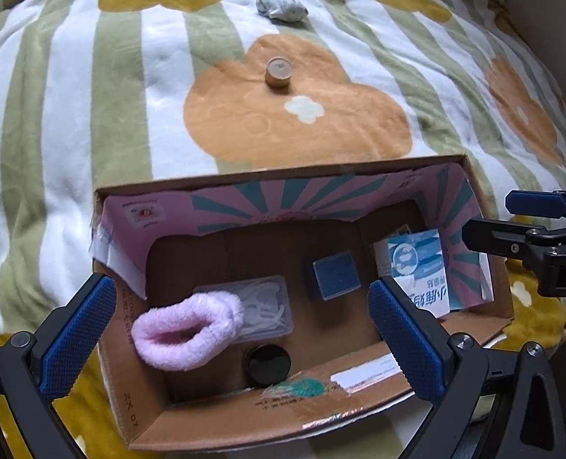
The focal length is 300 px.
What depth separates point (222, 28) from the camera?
0.357 m

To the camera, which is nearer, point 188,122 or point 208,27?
point 188,122

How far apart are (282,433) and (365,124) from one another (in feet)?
1.088

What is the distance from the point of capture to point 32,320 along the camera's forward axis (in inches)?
8.50

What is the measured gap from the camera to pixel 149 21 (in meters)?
0.339

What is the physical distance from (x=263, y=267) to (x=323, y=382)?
11.8cm

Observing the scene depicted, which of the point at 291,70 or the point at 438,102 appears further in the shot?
the point at 438,102

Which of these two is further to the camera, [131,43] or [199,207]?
[131,43]

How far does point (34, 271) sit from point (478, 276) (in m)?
0.435

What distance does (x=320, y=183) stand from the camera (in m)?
0.223

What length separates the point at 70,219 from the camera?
0.265 meters

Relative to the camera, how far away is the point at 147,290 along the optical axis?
24.1 cm

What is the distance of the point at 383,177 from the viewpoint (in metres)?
0.232

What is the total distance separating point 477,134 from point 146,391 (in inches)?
21.46

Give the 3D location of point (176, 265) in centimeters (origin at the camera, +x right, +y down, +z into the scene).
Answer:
(-9.3, 3.3, 25.6)

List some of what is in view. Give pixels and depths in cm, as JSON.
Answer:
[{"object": "pink fuzzy sock", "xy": [189, 332], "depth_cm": 18.8}, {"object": "open cardboard box", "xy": [338, 418], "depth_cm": 15.8}, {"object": "black round lid", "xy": [267, 363], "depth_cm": 23.1}, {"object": "striped floral blanket", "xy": [47, 113], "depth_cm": 26.1}, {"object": "small wooden cylinder", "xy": [278, 73], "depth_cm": 33.8}, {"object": "dark blue square block", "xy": [333, 278], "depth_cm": 25.5}]

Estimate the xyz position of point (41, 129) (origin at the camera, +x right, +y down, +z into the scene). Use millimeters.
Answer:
(-284, -111, 256)

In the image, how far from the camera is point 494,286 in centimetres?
22.8
